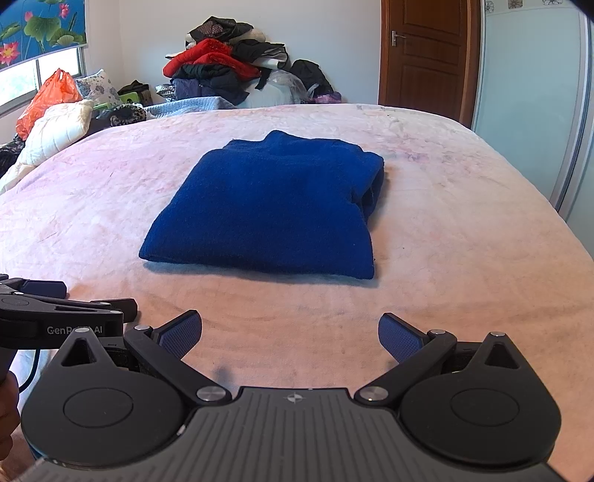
The pink bed at (463, 230) and the folded blue garment at (270, 207) sit about 19.8 centimeters from each other.
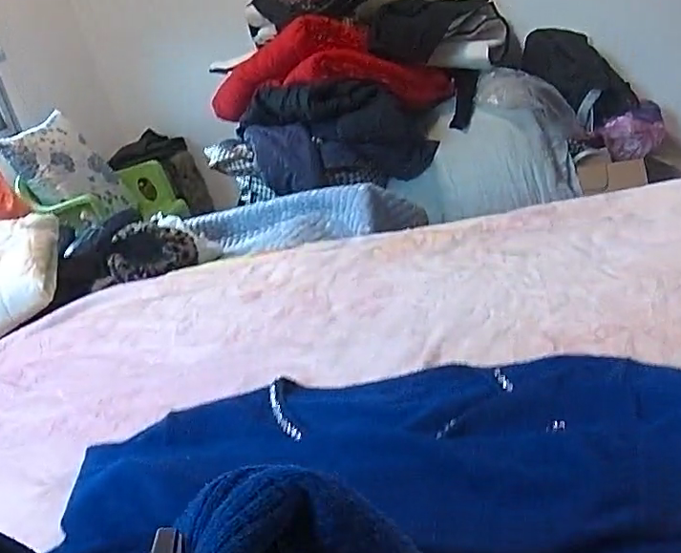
The surface at (549, 393) and the surface at (337, 225) sit about 74.1 centimeters from each other.
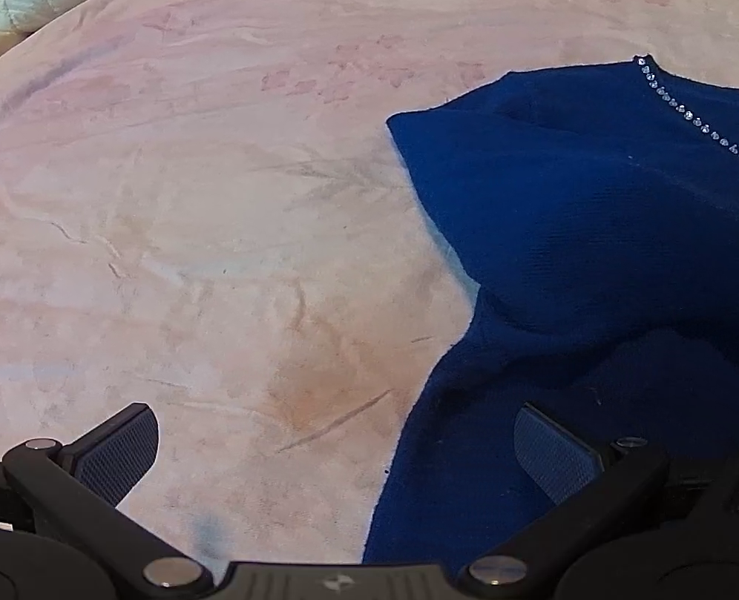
The blue sweater at (677, 242) and the surface at (332, 20) sit about 31.2 centimeters from each other.
